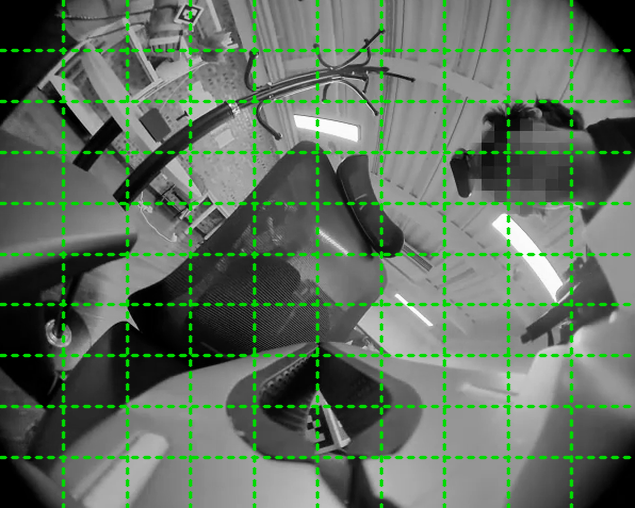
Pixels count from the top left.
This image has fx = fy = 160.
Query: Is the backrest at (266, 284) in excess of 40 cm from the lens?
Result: nope
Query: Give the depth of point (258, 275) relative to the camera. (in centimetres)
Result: about 27 cm
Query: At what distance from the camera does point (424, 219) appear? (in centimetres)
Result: about 196 cm
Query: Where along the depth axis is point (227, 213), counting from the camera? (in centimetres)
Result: about 270 cm
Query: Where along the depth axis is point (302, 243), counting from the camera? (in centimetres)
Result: about 33 cm
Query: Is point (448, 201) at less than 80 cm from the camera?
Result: nope
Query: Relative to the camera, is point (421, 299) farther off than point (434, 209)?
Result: yep
